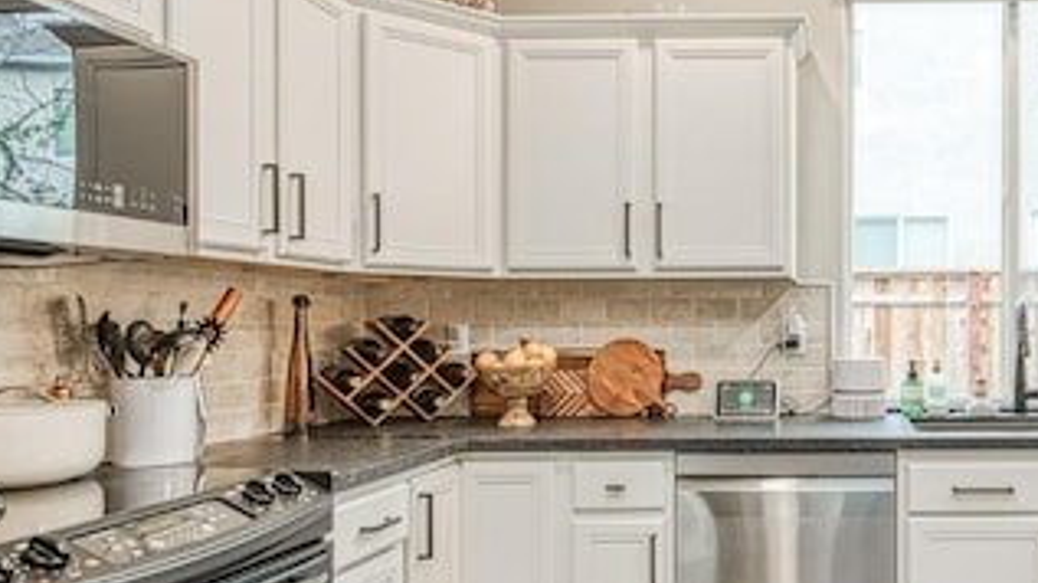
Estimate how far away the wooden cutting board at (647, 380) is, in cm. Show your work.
Edge pixels: (586, 377), (701, 377)
Real size ~ 39.2 cm
Size in pixels = 701 - 586 = 115 px
Focal length ~ 1130 px
Depth = focal length * real size / size in pixels = 1130 * 39.2 / 115 = 385.2 cm
